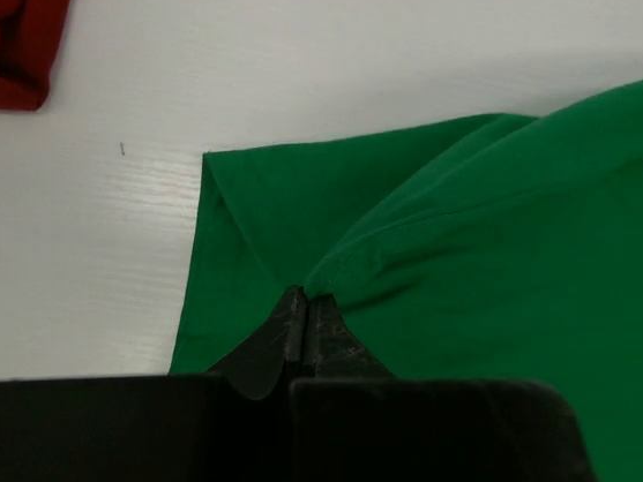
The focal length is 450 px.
point [136, 318] distance to camera (cm) = 24.3
point [62, 95] z distance from camera (cm) = 23.4
direct distance point [202, 254]–point [590, 153] (cm) = 19.7
point [590, 153] compared to point [202, 254], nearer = point [590, 153]
range to point [487, 253] (cm) = 23.1
